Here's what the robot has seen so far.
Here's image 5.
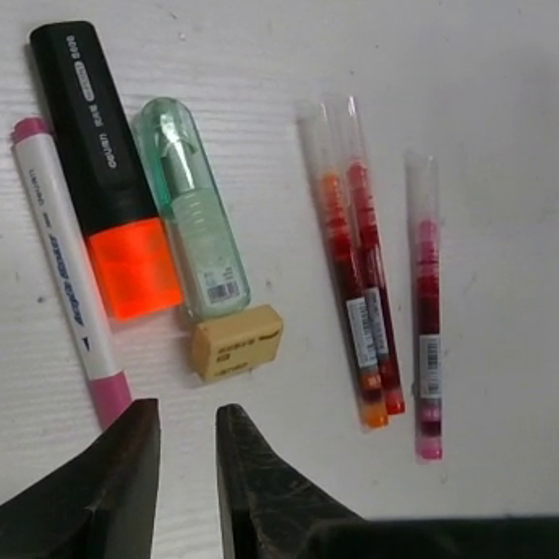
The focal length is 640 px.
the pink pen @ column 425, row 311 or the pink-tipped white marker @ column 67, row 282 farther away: pink pen
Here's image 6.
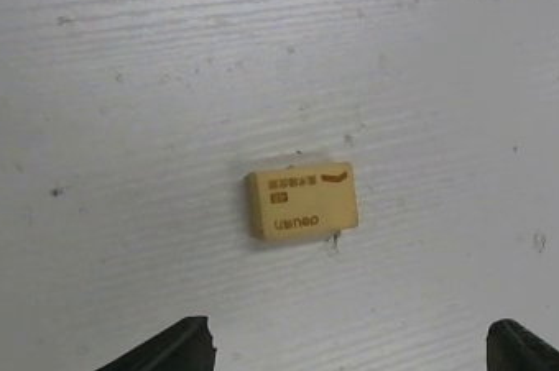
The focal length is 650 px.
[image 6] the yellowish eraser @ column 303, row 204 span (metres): 0.03
